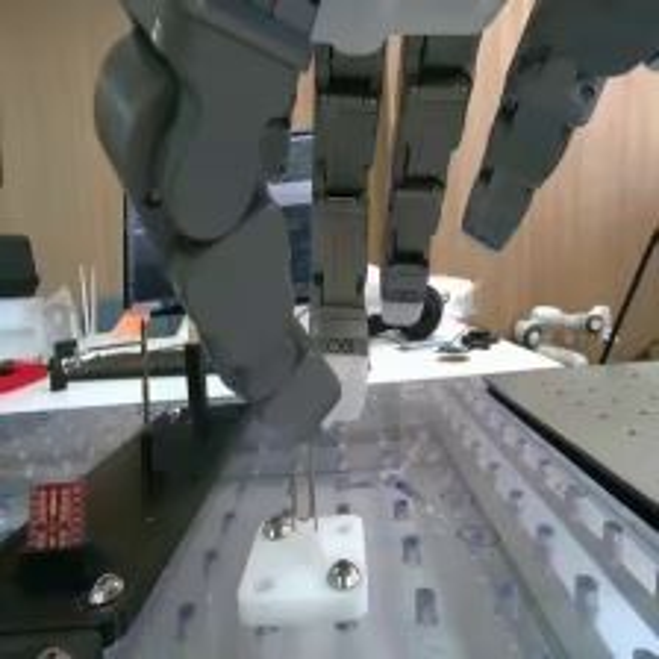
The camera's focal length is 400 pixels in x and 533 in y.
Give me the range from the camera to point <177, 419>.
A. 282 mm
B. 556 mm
A. 282 mm
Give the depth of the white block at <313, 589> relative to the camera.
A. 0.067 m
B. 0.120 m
B. 0.120 m
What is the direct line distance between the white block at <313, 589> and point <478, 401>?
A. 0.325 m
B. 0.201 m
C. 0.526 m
B. 0.201 m
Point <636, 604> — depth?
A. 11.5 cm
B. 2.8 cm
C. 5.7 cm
A. 11.5 cm
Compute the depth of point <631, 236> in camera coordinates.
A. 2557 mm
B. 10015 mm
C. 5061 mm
A. 2557 mm
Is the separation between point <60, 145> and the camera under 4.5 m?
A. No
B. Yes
B. Yes
